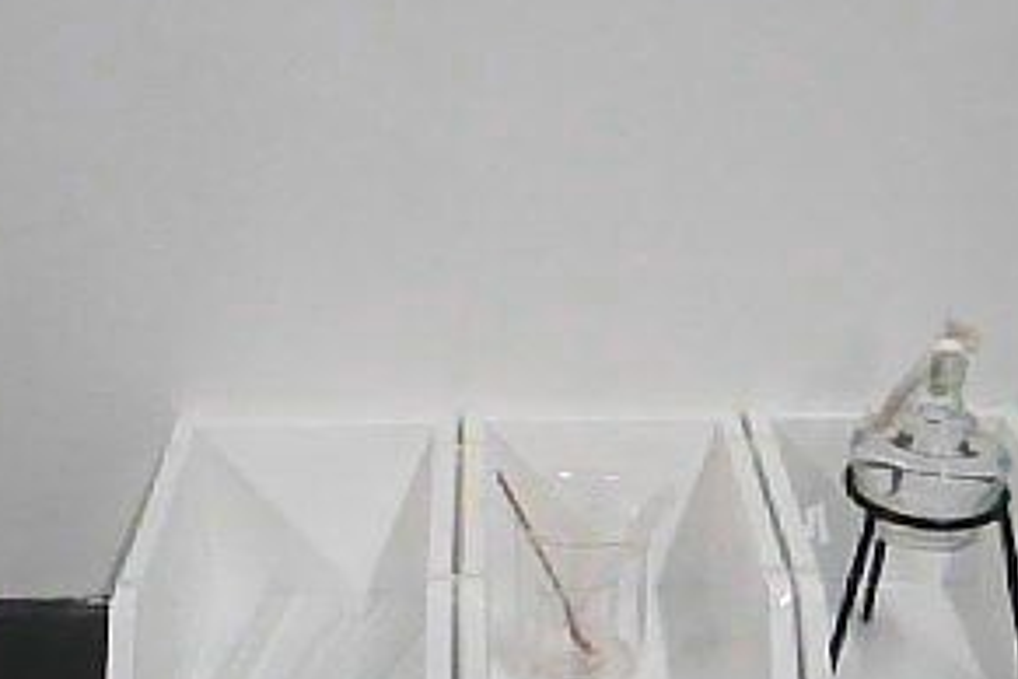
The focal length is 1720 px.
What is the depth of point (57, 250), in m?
0.91
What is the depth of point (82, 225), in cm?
90.1
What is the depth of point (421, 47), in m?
0.87
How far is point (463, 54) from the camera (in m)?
0.88
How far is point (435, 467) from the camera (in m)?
0.94
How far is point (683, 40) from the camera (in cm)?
87.7
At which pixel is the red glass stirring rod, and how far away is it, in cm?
(578, 635), 92.8 cm
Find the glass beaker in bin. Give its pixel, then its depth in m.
(582, 544), 0.969 m
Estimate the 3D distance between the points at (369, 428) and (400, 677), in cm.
13.7
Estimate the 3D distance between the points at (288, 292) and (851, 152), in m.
0.31
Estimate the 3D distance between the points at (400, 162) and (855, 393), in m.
0.28
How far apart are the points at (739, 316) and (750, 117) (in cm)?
11.1
